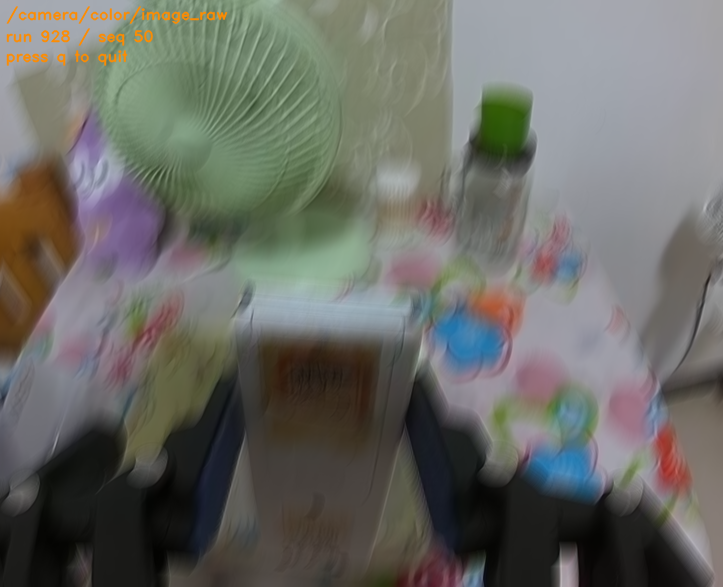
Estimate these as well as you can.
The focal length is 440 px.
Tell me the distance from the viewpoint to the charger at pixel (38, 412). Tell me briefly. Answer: Maybe 11.4 cm.
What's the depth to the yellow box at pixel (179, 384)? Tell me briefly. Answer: Close to 31.8 cm.
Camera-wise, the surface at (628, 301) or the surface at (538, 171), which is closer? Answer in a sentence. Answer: That would be the surface at (538, 171).
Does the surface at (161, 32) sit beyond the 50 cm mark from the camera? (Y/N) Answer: N
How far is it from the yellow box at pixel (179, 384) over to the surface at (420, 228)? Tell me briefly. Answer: Roughly 35.3 cm in a straight line.
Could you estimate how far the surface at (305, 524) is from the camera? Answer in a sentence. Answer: I'd say 13.6 cm.
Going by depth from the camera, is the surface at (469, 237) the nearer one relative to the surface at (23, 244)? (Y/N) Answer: Y
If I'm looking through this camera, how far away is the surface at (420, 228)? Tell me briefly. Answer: Roughly 54.9 cm from the viewpoint.
